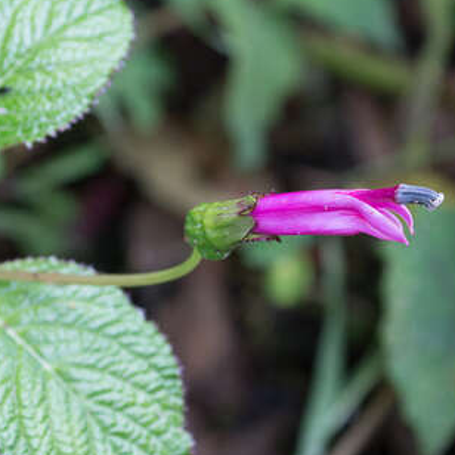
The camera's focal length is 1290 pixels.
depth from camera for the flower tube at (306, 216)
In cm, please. approximately 18.8 centimetres
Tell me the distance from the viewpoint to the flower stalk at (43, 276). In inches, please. approximately 8.1 inches
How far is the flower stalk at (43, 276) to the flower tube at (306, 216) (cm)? approximately 4.5 centimetres
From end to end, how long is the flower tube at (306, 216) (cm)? approximately 3.8 centimetres
